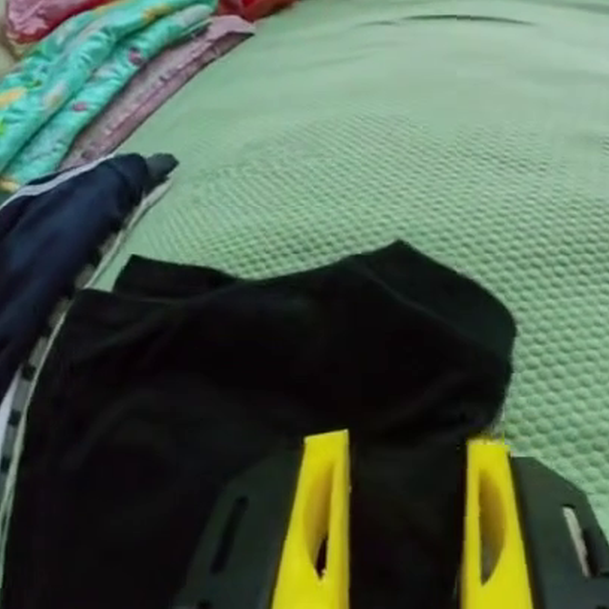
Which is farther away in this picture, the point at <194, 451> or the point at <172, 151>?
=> The point at <172, 151>
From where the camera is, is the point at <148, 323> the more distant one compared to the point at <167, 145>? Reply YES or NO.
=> NO
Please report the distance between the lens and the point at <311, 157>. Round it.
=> About 34 cm
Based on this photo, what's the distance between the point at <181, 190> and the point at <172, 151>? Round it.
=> About 13 cm
